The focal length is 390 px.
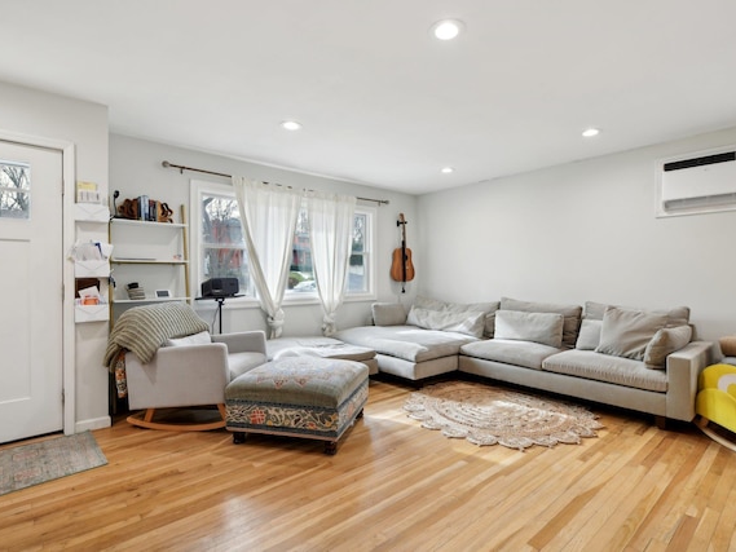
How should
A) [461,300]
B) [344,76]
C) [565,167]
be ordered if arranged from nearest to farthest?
1. [344,76]
2. [565,167]
3. [461,300]

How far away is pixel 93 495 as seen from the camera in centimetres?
213

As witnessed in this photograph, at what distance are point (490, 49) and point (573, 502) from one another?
2.52 metres

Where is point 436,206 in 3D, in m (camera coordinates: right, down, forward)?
(1.05, -1.06, 5.95)

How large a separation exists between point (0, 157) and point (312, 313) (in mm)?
3184

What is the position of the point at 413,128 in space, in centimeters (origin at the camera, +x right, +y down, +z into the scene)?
(40, -131, 347)

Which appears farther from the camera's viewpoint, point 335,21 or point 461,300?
point 461,300

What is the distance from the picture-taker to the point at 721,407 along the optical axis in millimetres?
2665

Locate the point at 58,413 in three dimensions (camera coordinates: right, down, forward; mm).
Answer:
(-2248, 999, 2897)

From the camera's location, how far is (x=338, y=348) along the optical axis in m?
4.08

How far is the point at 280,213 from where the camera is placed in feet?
15.2

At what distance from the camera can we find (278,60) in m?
2.40

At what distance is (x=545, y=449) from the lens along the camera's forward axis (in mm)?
2638

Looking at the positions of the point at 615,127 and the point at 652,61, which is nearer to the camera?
the point at 652,61

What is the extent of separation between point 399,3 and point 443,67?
66 centimetres

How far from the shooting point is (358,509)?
1965 mm

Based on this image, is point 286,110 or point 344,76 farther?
point 286,110

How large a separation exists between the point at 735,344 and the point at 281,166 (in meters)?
4.60

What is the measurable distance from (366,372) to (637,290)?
293 cm

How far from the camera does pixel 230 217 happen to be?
441cm

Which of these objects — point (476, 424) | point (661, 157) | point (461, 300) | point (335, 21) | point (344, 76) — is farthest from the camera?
point (461, 300)

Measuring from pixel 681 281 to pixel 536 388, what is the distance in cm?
170

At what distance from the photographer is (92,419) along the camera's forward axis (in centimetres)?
299
